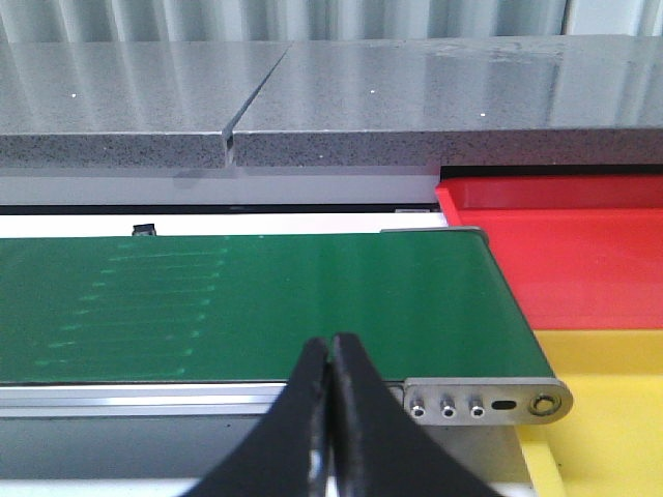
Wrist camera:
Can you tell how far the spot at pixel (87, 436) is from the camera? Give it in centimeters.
It's about 27.3 centimeters away.
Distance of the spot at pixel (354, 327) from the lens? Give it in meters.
Close to 0.288 meters.
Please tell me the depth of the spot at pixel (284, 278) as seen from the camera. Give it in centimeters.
33.3 centimeters.
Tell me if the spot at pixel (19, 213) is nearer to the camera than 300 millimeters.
Nope.
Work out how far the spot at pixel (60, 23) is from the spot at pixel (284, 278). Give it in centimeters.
About 105.3 centimeters, straight-line.
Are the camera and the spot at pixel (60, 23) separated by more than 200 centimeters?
Nope.
